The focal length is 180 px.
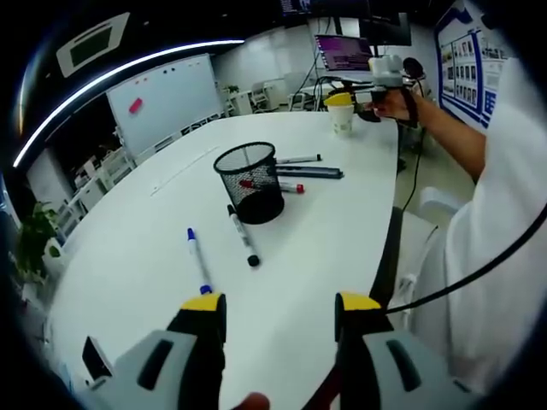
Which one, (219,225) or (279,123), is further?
(279,123)

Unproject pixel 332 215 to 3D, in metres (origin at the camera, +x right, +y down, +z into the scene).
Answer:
(0.076, 0.011, 0.256)

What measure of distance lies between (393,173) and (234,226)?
31.3cm

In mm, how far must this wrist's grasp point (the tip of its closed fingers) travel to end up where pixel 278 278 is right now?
82

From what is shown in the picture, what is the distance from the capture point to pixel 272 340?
0.145 meters

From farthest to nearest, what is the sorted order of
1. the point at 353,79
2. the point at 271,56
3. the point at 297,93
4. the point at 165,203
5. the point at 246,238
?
the point at 271,56
the point at 297,93
the point at 353,79
the point at 165,203
the point at 246,238

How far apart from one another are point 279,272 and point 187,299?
0.129 metres

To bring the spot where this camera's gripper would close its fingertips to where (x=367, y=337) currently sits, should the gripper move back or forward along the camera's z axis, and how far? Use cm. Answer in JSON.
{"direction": "back", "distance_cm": 6.8}

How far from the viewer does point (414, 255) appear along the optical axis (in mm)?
257

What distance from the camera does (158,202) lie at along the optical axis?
0.405 metres

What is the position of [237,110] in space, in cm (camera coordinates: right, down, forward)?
(-103.7, -231.6, 373.9)

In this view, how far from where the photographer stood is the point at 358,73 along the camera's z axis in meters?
0.643

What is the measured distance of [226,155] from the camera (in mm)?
262

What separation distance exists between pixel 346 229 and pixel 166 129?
1.397m

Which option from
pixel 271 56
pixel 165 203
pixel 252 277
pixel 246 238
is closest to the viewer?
pixel 252 277

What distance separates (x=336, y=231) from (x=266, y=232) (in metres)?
0.099

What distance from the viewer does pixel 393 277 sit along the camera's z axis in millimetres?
244

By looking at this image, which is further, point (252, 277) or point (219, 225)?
point (219, 225)

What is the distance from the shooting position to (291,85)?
2.322 m

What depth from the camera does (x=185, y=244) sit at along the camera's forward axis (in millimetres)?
267

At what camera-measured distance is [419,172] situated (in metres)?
1.431

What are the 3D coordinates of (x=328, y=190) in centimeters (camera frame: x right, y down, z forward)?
(8.2, -2.9, 29.9)

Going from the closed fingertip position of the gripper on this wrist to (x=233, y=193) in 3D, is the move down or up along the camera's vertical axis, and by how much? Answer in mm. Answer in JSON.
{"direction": "up", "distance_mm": 70}

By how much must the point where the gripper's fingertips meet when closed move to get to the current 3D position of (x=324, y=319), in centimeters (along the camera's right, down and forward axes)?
(4.6, 6.1, 2.8)

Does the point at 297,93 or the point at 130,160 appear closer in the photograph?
the point at 130,160

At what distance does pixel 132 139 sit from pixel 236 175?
1.253m

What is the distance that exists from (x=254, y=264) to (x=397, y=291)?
0.233m
